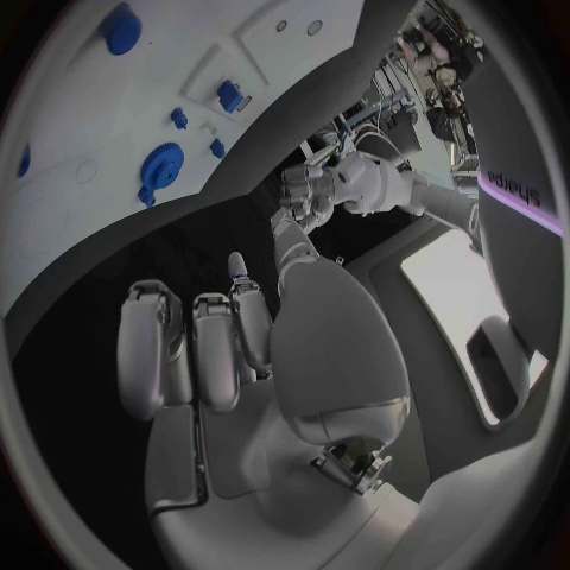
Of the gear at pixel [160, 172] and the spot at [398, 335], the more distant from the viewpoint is the spot at [398, 335].
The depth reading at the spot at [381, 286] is 6.6 feet.
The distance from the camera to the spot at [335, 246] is 9.7 feet.
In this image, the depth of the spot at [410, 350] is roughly 3.9 feet.
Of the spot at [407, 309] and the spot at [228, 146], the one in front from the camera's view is the spot at [228, 146].
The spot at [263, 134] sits 1.0 feet from the camera.
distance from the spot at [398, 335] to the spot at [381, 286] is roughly 2.6 feet
